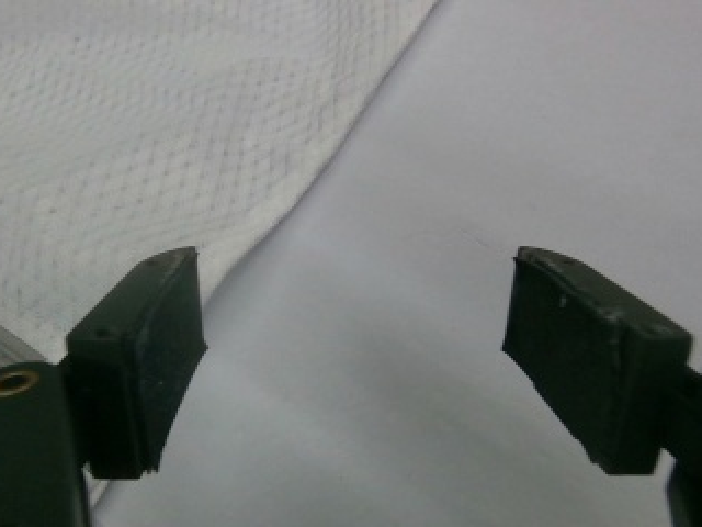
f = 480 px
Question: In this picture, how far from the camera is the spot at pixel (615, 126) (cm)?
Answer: Roughly 18.4cm

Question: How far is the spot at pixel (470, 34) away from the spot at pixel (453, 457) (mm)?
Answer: Roughly 176mm

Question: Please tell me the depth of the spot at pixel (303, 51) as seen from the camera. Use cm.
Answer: Roughly 20.5cm

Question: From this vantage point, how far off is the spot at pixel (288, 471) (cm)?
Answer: Roughly 12.8cm

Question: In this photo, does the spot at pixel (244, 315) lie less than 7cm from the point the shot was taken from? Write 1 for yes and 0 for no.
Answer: 0

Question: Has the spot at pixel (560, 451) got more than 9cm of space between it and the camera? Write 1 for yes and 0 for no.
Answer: 1

